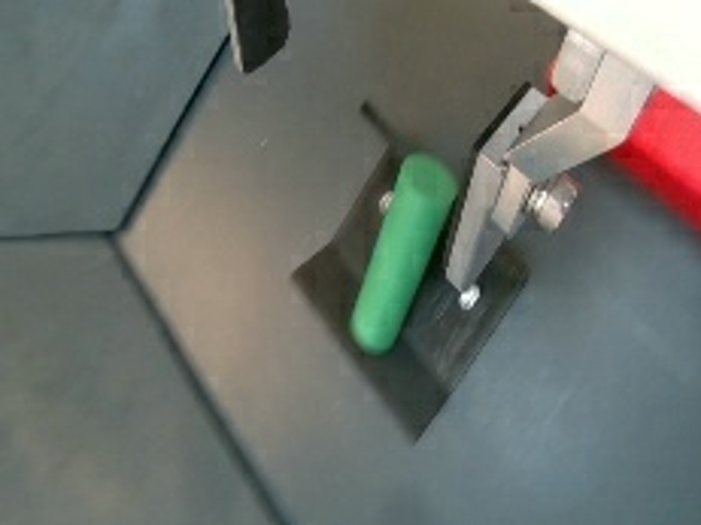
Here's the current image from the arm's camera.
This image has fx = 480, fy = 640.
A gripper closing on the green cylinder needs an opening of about 3 cm.
